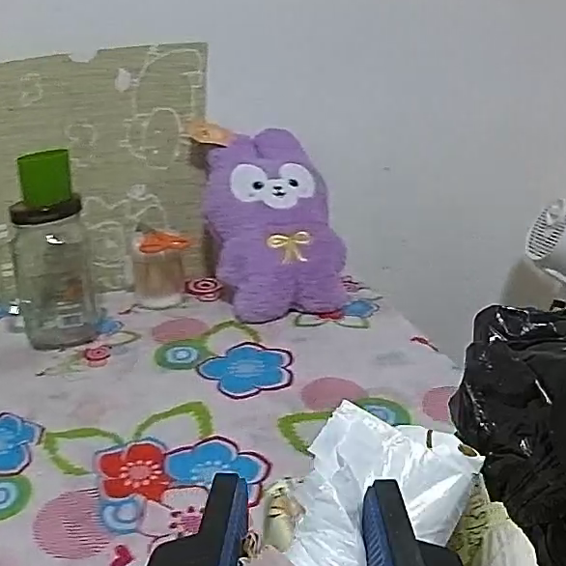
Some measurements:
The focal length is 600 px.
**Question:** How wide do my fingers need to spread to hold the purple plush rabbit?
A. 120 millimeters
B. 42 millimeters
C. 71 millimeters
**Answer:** A.

